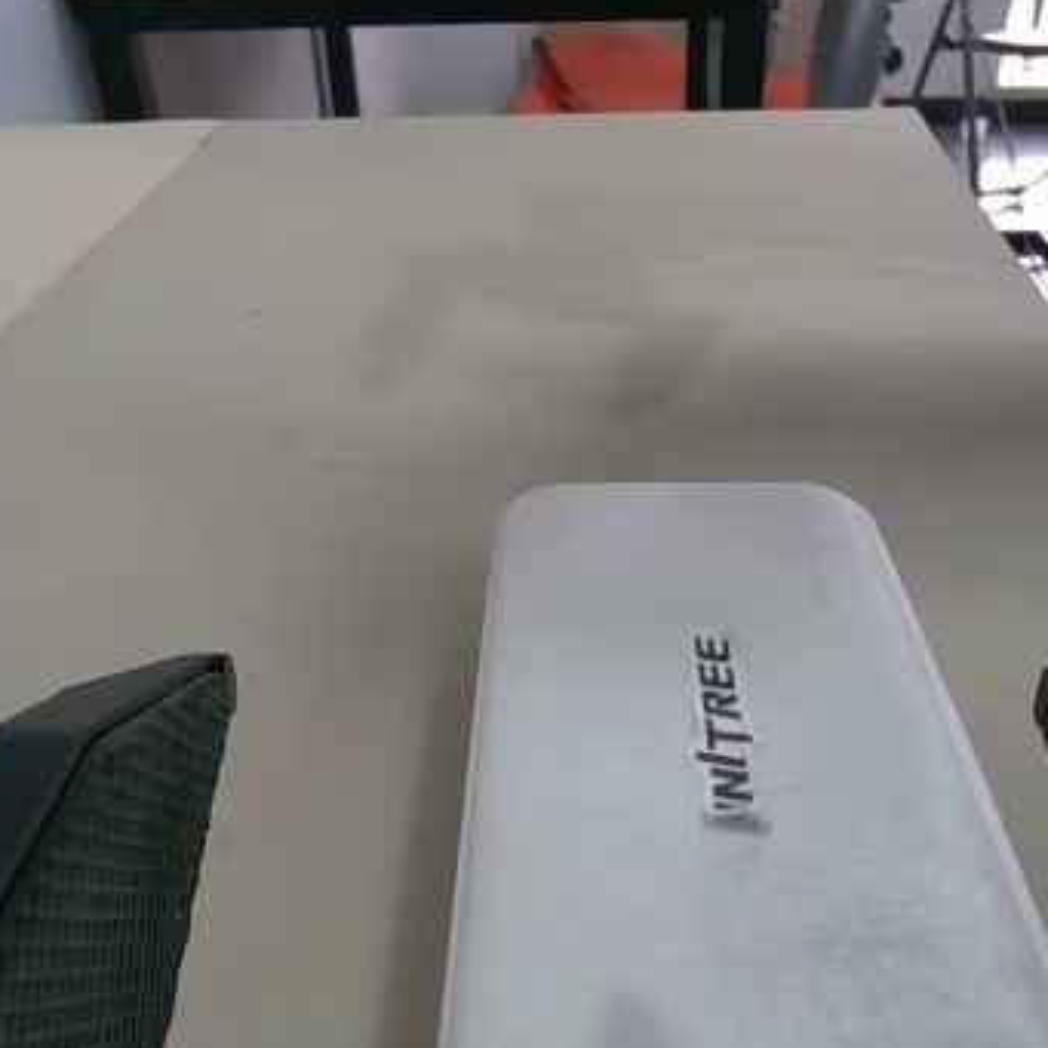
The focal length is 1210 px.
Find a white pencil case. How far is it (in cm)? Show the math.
Location: (760, 945)
Opposite edges: (453, 921), (1040, 921)
Span in pixels = 1040 − 453 = 587 px
Actual span ≈ 8.1 cm
Distance from the camera = focal length × actual span / span in pixels = 1210 × 8.1 / 587 = 16.7 cm
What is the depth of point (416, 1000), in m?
0.182
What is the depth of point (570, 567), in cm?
24.6
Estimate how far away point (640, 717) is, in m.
0.206
